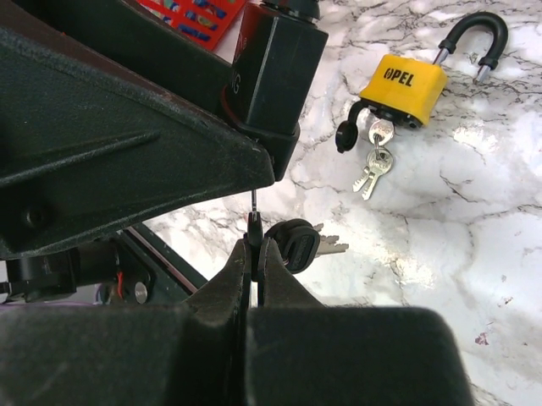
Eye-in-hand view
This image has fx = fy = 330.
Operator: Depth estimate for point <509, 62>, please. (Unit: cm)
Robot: 20.2 centimeters.
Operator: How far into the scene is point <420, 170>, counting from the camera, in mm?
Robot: 236 millimeters.
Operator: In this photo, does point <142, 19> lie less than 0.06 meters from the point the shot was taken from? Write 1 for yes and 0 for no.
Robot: 0
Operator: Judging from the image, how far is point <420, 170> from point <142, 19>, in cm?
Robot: 19.5 centimeters.
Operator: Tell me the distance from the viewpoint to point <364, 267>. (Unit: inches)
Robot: 10.3 inches.
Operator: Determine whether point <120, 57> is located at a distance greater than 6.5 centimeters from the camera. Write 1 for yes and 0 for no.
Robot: 1
